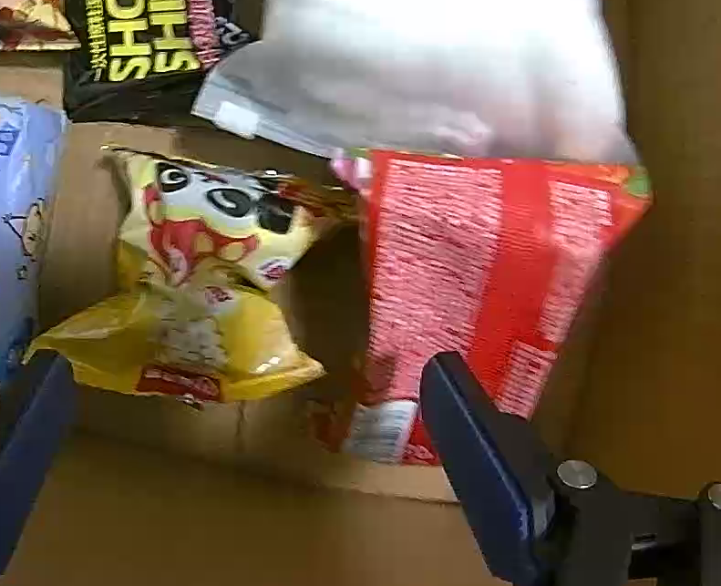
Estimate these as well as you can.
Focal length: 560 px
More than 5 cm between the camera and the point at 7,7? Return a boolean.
true
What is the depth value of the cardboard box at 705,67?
14.8 cm
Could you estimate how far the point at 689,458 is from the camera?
14.9 cm
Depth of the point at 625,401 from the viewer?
17.8 cm
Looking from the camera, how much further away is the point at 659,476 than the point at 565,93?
5.1 cm
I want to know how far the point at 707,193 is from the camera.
15.4 cm
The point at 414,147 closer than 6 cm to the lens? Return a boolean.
false
